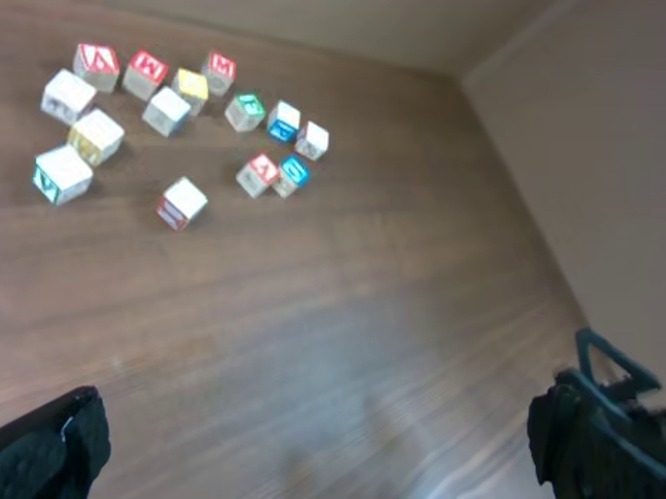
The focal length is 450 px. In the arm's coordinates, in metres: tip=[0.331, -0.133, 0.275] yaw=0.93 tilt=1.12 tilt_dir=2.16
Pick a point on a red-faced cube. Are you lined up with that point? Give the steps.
Red-faced cube: pixel (147, 69)
Going straight down, the gripper lands at: (77, 485)
Error right in the image ≈ -0.040 m (measured in the arm's xy plane; from this camera angle, the point appears right of the landing spot)
Error up in the image ≈ 0.365 m
Image right, in the arm's axes = (cos(yaw), sin(yaw)) = (cos(0.93), sin(0.93)) = (0.598, 0.802)
Image up, in the arm's axes = (-sin(yaw), cos(yaw)) = (-0.802, 0.598)
Move = error right × image right + error up × image up = -0.040 × (0.598, 0.802) + 0.365 × (-0.802, 0.598) = (-0.317, 0.186) m
New position = tip + move = (0.331, -0.133) + (-0.317, 0.186) = (0.014, 0.053) m
Distance to move = √((-0.317)² + 0.186²) = 0.368 m
Lined up (within 0.02 m)? 0.368 ≥ 0.02, so no
